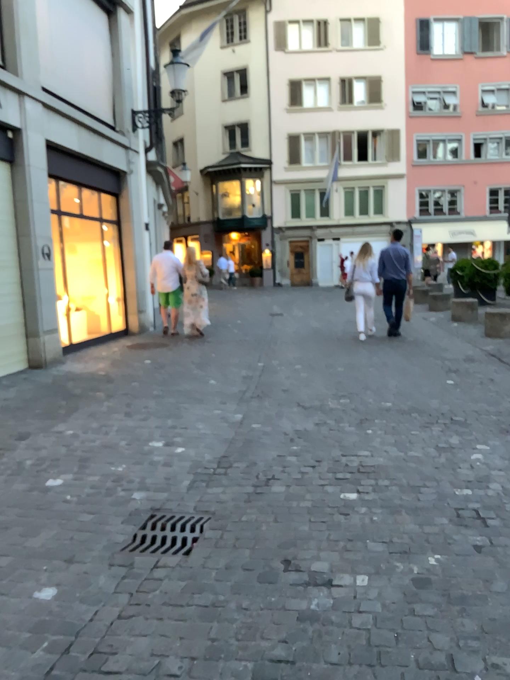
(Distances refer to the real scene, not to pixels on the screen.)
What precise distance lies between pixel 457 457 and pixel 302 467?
3.36 feet

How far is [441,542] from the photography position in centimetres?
269

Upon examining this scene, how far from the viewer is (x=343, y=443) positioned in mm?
4215

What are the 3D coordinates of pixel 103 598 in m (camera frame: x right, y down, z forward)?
(-0.63, 1.11, 2.40)

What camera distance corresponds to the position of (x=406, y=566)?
2502mm

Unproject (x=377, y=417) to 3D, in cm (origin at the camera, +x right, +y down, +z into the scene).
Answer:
(104, 71, 482)

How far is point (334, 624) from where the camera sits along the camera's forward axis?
2.12 metres

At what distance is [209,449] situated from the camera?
4.28m

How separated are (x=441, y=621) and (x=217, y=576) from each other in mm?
942

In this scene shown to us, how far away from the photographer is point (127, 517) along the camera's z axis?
3.16 meters

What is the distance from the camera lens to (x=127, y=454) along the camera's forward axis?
4.18 meters

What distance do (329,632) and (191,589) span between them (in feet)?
2.10

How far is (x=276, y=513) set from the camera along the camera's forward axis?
124 inches

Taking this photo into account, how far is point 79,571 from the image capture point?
261cm

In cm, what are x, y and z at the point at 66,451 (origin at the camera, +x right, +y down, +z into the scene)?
(-138, 88, 422)

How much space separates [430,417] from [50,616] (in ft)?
11.1
